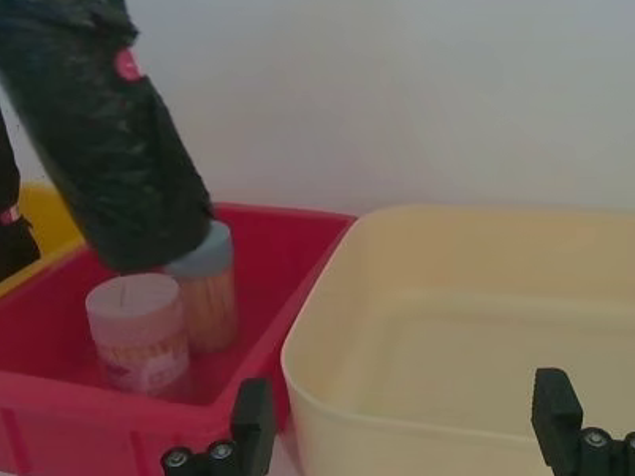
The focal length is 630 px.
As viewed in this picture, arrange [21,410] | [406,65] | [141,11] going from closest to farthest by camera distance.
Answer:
1. [21,410]
2. [406,65]
3. [141,11]

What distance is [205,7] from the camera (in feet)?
1.723

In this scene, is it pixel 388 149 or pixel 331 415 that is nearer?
pixel 331 415

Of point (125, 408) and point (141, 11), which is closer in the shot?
point (125, 408)

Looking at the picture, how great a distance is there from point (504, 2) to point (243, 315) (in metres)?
0.307

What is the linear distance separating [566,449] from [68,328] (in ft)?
1.202

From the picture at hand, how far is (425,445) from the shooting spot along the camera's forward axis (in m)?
0.253

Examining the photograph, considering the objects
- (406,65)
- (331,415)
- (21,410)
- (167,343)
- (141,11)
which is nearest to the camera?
(331,415)

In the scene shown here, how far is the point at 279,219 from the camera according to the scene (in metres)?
0.493

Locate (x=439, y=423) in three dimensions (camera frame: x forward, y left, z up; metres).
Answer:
(0.368, -0.073, -0.111)

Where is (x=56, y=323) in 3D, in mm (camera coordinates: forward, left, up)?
(421, 169, -56)

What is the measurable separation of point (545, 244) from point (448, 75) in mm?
153

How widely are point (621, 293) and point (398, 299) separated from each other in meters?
0.174

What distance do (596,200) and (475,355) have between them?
0.172 m

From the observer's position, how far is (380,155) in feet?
1.739

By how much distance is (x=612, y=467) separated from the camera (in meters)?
0.134

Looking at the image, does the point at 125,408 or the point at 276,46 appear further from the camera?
the point at 276,46

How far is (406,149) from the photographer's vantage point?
52.1 cm

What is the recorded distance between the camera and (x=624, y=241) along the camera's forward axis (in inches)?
17.87

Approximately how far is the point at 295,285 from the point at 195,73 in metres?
0.204

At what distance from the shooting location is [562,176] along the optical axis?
0.490 metres

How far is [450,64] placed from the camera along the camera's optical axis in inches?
19.03

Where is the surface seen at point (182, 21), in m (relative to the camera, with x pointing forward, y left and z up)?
(0.536, 0.111, 0.181)
